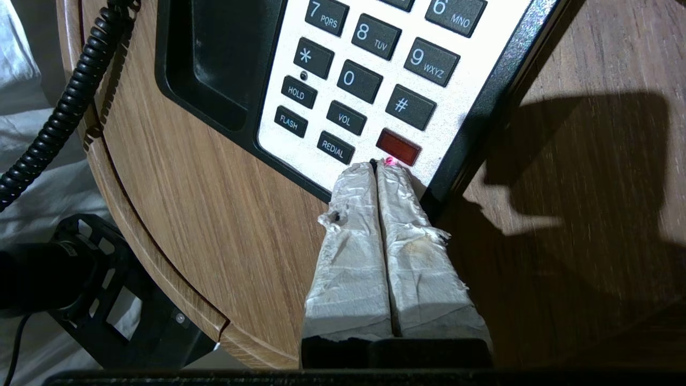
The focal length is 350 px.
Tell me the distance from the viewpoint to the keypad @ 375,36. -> Roughly 11.3 cm
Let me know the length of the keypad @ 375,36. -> Roughly 1.5 cm
